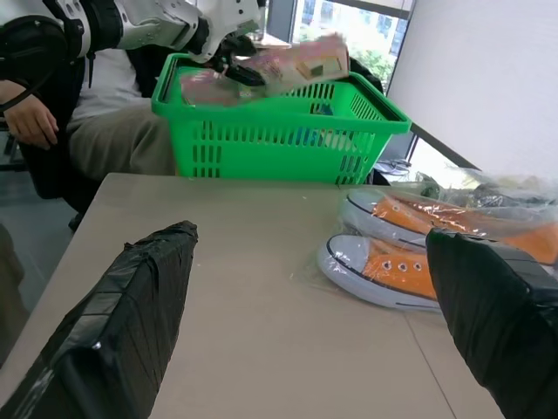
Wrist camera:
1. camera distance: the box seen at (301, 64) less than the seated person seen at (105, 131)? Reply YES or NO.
YES.
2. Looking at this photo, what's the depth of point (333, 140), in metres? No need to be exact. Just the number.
0.53
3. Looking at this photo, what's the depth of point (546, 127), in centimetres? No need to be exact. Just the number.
69
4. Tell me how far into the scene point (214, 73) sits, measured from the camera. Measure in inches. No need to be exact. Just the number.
21
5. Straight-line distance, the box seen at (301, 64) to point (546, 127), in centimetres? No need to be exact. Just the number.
54
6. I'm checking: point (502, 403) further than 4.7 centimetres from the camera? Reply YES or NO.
YES.
